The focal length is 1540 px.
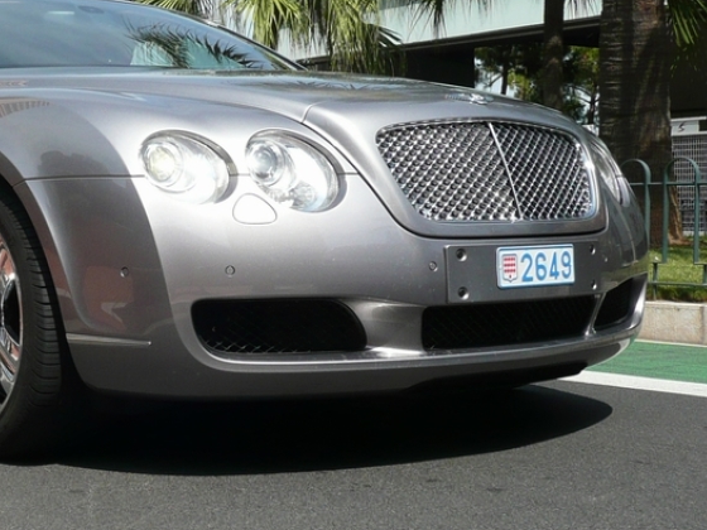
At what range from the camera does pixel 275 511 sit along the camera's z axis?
386cm

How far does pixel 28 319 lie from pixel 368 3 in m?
12.4

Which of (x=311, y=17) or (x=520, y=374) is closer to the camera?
(x=520, y=374)

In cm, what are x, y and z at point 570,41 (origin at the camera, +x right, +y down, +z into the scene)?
(462, -482, 3381)

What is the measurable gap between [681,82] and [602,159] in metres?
29.6

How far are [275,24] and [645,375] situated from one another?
15.2 meters

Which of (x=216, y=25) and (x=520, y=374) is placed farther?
(x=216, y=25)

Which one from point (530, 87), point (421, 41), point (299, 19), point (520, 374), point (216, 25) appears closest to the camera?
point (520, 374)

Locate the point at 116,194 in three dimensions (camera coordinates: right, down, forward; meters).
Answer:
(-0.62, -0.18, 4.00)

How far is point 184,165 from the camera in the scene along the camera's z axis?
158 inches

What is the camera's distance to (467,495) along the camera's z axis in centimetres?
401

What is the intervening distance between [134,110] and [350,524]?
1.26 metres

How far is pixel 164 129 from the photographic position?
4.06 metres

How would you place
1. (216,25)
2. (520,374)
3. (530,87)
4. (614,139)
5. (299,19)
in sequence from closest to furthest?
(520,374) < (216,25) < (614,139) < (299,19) < (530,87)

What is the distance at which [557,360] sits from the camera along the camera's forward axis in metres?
4.51

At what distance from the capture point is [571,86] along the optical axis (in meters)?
45.9

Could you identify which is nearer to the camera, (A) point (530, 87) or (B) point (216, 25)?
(B) point (216, 25)

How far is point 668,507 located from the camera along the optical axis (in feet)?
12.8

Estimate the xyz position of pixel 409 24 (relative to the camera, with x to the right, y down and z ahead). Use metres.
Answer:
(1.17, -5.09, 32.94)

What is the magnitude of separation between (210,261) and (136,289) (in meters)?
0.21

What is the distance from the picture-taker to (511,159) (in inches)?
175

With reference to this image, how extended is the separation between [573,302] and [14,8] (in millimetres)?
2335

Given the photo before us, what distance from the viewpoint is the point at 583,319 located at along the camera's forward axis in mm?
4633
